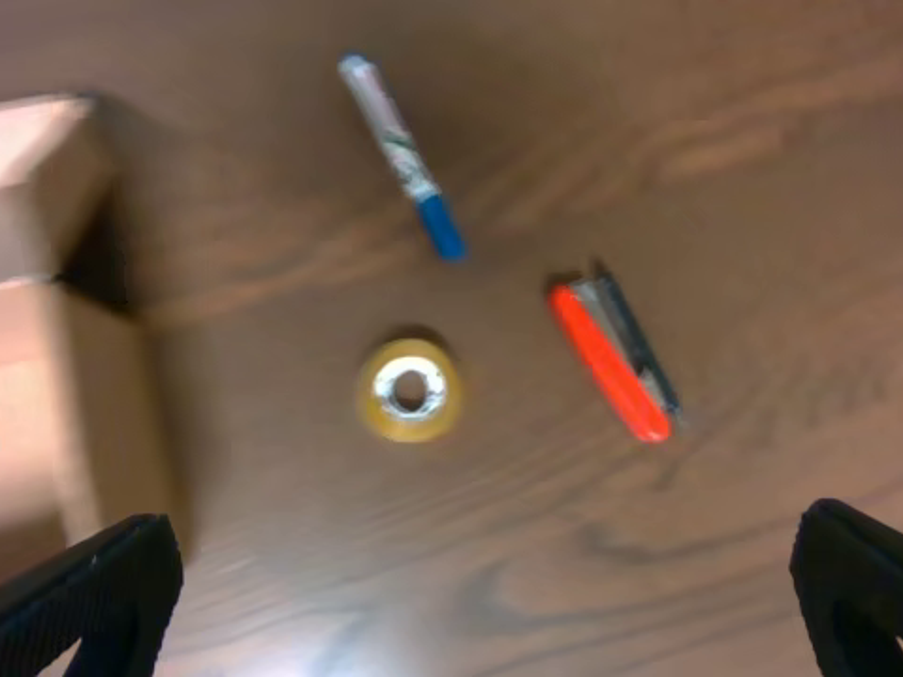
Width-wise, the tape roll comes in at 6 cm.
Measured in 3D, the distance from the blue-capped marker at (356, 68) to the tape roll at (399, 422) is 21 cm.
